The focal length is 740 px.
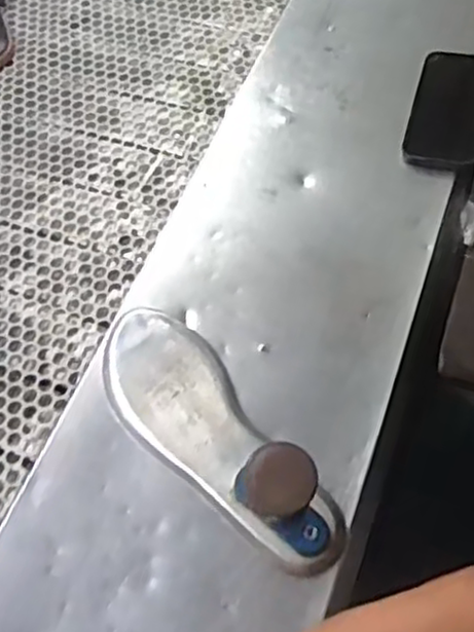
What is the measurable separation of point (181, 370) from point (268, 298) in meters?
0.10

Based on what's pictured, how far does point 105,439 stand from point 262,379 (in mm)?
133

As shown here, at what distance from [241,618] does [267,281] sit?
269 millimetres

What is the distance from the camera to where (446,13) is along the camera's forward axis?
0.77 meters

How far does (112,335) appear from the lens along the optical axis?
24.61 inches

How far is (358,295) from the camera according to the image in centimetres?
63.5

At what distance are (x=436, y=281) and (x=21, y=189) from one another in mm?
439

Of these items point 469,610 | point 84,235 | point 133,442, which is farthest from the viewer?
point 84,235

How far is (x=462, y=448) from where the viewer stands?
643 mm

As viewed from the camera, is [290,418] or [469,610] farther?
[290,418]

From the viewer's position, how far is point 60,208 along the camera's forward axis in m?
0.76

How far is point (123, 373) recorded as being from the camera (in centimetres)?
61.0

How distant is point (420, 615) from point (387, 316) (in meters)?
0.24

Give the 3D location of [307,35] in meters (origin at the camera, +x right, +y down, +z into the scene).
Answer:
(0.079, -0.313, 0.795)

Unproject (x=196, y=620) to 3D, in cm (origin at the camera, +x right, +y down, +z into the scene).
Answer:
(-2.7, 20.8, 53.2)

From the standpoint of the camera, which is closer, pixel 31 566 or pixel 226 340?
pixel 31 566

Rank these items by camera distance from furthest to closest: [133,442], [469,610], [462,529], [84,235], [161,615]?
[84,235] → [462,529] → [133,442] → [161,615] → [469,610]

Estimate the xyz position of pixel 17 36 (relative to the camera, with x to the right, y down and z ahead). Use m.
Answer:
(-0.267, -0.340, 0.883)

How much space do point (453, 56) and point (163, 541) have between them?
548mm

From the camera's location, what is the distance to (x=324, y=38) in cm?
79.1

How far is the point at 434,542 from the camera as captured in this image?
64.2 cm

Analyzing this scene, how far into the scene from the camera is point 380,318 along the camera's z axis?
62.1cm

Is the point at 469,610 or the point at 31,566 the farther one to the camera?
the point at 31,566
